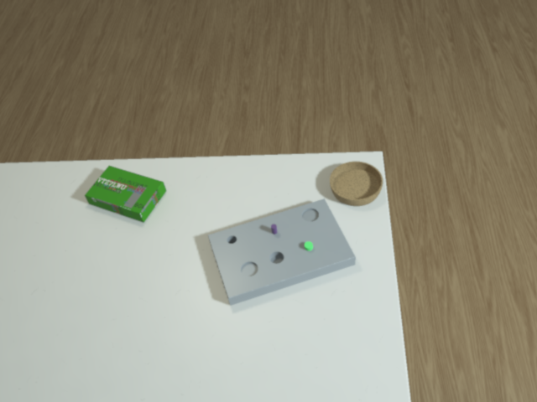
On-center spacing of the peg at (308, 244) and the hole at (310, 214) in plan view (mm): 56
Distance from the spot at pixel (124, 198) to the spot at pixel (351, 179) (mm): 344
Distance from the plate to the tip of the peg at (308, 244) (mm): 7
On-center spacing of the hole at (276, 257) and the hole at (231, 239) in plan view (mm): 70
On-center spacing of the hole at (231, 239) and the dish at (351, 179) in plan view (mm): 205
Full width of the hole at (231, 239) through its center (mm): 14
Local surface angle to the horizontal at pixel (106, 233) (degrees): 0
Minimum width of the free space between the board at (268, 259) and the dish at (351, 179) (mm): 20
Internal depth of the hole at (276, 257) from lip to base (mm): 11
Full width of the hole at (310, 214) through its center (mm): 24
